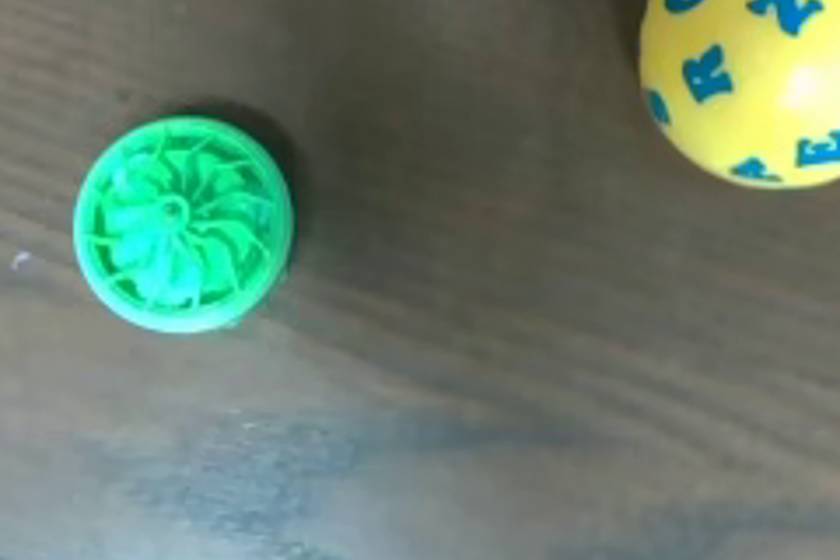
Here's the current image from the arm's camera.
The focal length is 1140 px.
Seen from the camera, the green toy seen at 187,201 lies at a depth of 26.9 centimeters.
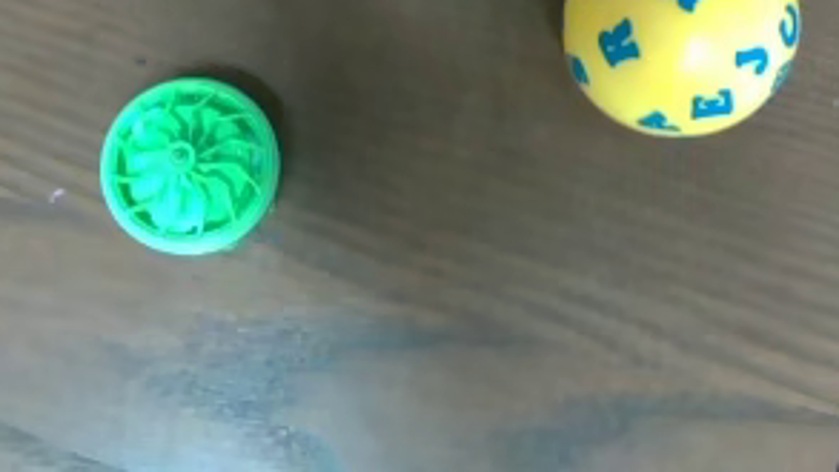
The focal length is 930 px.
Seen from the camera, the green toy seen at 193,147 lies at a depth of 26.8 centimeters.
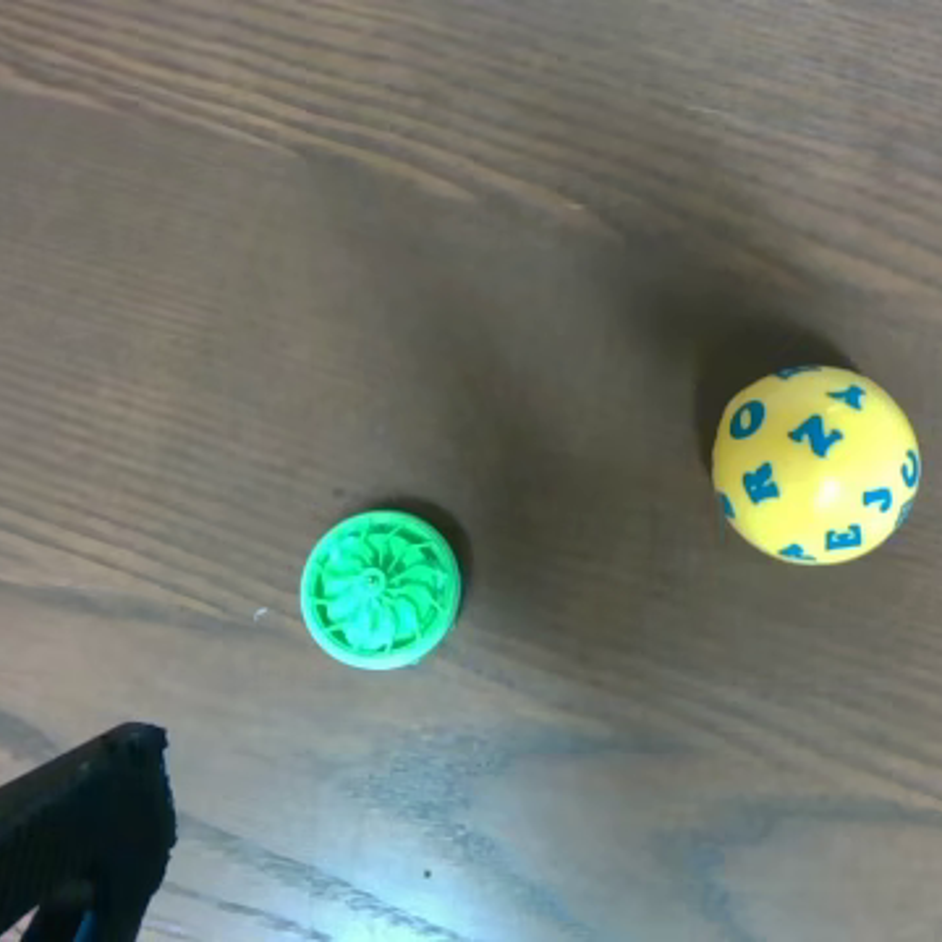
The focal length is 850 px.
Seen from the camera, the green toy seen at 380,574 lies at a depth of 27.6 centimeters.
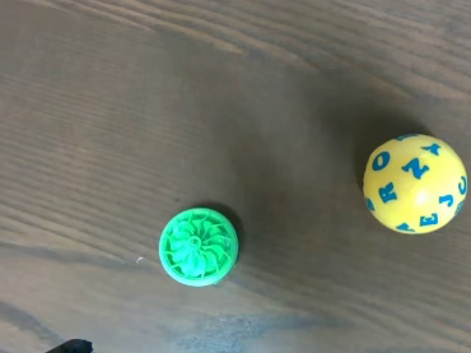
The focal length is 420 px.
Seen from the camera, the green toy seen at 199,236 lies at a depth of 27.1 centimeters.
